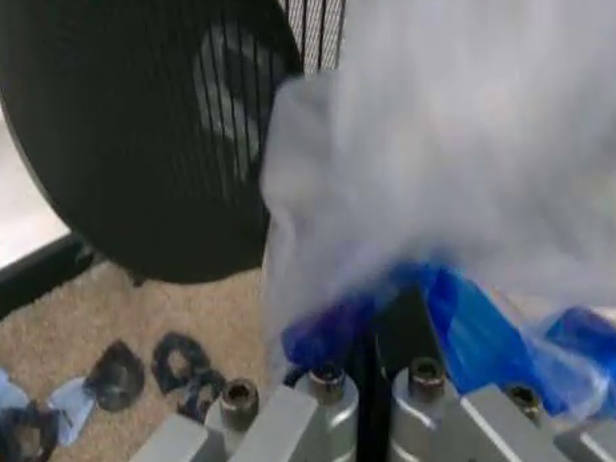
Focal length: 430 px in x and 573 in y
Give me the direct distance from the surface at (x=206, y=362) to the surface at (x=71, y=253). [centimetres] 17.6 centimeters or so.
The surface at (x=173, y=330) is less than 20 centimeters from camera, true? nope
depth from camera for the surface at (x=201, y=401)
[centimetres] Roughly 46.9 centimeters.
